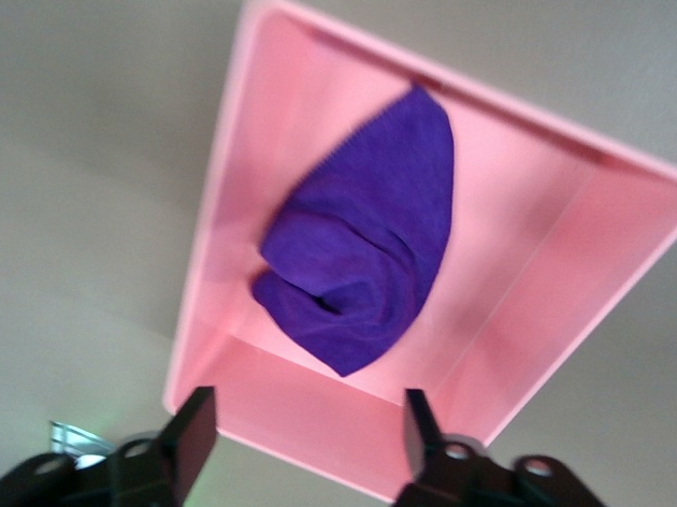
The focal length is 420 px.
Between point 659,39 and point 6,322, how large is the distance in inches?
26.44

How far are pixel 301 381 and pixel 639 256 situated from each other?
1.015ft

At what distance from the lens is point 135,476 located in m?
0.101

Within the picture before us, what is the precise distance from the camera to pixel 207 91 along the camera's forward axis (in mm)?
321

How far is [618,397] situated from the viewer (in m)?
0.381

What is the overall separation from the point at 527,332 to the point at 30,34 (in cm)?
44.2

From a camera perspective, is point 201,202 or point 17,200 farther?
point 17,200

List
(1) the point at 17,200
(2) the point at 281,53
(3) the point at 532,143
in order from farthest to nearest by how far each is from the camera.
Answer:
(1) the point at 17,200 → (3) the point at 532,143 → (2) the point at 281,53

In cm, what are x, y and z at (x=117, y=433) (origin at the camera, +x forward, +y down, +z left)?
(55.7, 24.3, 29.8)

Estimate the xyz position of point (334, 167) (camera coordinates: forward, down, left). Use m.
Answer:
(0.324, -0.067, 0.003)

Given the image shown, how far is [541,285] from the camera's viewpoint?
0.307 metres

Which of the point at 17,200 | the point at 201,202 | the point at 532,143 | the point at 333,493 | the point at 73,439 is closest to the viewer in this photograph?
the point at 532,143

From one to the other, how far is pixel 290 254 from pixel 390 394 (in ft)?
0.638

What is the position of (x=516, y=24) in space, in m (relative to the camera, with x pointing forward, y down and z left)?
(0.263, -0.147, -0.114)

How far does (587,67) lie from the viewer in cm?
26.6

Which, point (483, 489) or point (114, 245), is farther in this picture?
point (114, 245)

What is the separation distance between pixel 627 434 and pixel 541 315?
0.719 feet

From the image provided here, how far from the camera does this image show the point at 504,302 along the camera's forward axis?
13.94 inches

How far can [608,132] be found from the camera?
11.07 inches

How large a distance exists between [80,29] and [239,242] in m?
0.201

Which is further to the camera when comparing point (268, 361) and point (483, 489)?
point (268, 361)

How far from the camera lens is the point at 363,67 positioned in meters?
0.291

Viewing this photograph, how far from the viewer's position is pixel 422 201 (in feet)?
1.042
